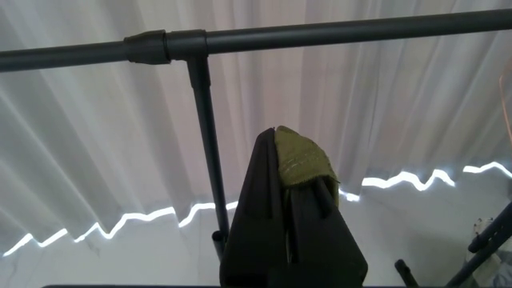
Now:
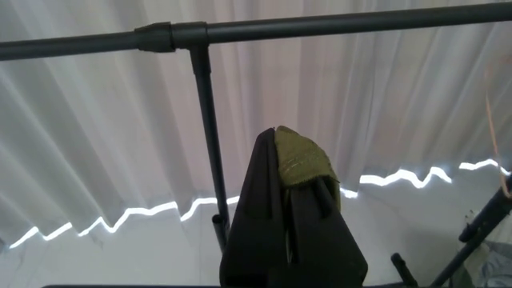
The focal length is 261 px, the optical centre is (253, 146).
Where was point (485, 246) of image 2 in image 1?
[495, 257]
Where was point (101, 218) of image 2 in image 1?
[97, 223]
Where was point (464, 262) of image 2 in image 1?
[473, 272]
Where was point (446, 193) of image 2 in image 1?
[451, 196]
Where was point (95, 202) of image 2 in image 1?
[91, 208]
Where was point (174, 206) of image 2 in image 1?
[172, 212]
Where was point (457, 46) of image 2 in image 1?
[463, 47]
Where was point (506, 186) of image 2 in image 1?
out of view
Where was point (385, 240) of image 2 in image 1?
[388, 245]
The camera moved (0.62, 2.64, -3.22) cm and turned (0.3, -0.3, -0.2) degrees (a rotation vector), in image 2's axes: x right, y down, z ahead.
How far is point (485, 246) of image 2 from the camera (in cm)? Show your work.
Match in image 1: (495, 257)
Lens distortion: small
Corrected for the turn = (495, 257) rotated by (-0.3, 0.3, 0.2) degrees = (498, 260)
Disparity in y = 260 - 246 = 14 px
Pixels from centre = 260 - 146 = 114 px
Depth = (focal length * move down - pixels from centre * move ahead) / disparity = (261 * 2.64 - 114 * (-3.22)) / 14 = (689.04 - (-367.08)) / 14 = 1056.12 / 14 = 75.4 cm
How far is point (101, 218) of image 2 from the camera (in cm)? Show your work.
Match in image 1: (97, 223)
Lens distortion: small
Corrected for the turn = (97, 223) rotated by (-0.3, 0.3, 0.2) degrees = (98, 224)
Disparity in y = 224 - 218 = 6 px, too small to triangulate
Estimated depth: about 135.5 cm
